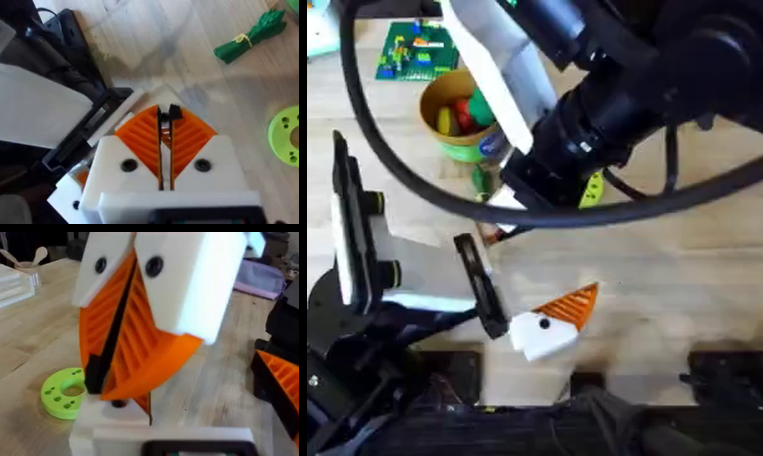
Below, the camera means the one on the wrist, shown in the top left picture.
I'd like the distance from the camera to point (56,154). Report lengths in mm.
229
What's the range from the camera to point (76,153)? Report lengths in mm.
237
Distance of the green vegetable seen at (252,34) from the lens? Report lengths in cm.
31.8
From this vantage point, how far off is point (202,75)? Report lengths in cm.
37.0
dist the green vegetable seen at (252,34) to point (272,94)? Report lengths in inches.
3.8
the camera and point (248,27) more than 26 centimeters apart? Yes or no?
Yes.
